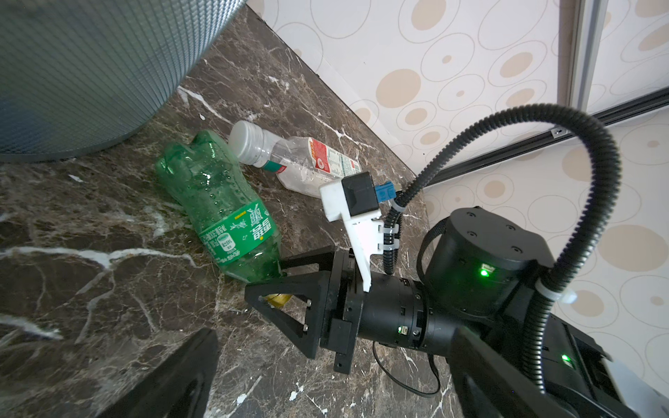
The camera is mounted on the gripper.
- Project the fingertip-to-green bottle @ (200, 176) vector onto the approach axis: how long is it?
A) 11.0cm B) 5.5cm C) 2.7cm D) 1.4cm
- A
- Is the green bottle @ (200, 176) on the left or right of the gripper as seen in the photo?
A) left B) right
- A
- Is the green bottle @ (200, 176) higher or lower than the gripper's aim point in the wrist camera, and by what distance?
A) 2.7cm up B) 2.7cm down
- A
